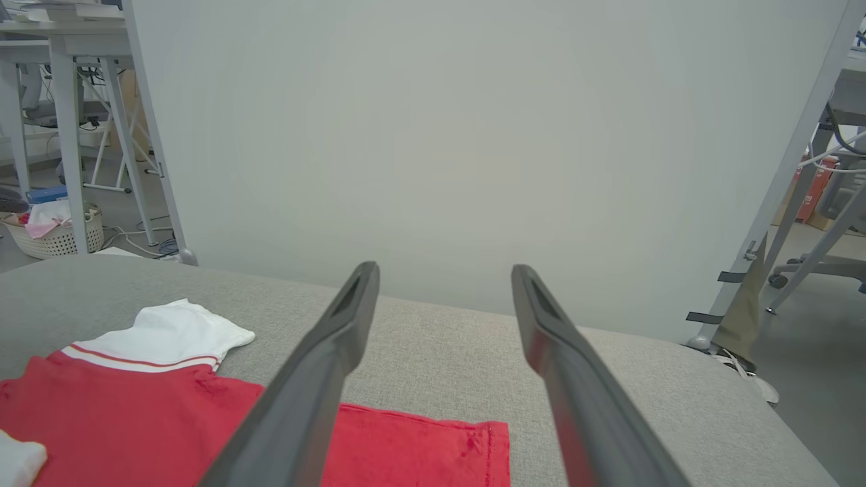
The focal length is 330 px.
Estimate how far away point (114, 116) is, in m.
1.20
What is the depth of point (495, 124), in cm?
56.4
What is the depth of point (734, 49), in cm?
45.3
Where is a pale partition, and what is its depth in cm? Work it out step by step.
Location: (474, 135)
Edge pixels: (168, 169), (777, 169)
Apparent size = 777 − 168 = 609 px
Physical size ≈ 117.3 cm
Distance from the camera = focal length × physical size / apparent size = 330 × 117.3 / 609 = 63.6 cm
